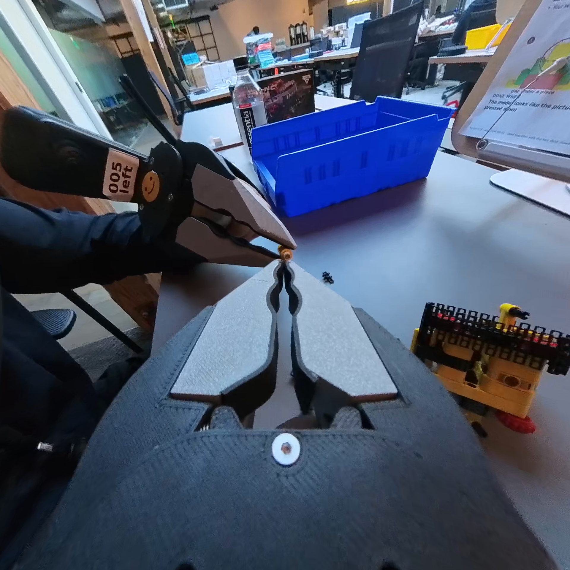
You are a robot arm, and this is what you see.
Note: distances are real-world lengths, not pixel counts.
### How far is the spot at pixel (x=227, y=378) located from the spot at pixel (x=432, y=471)? A rough figure will do.
5 centimeters

### i need the depth for the spot at pixel (x=85, y=43)
A rough figure will do.
438 centimeters

### The spot at pixel (x=227, y=378) is how far from the camera? A rough figure will do.
7 centimeters

### Estimate the camera's range to the spot at pixel (x=489, y=93). A rough figure will do.
32 centimeters

### Could you estimate how far the spot at pixel (x=479, y=136) is from the camera? A rough figure will do.
32 centimeters

### What's the camera depth reading for the spot at pixel (x=34, y=340)? A rough figure will do.
30 centimeters

### Checking: how far is the spot at pixel (x=432, y=471) from my camera right now? A rough figure will do.
5 centimeters

### What's the distance to the spot at pixel (x=516, y=394) from the camera position? A rough figure will do.
14 centimeters

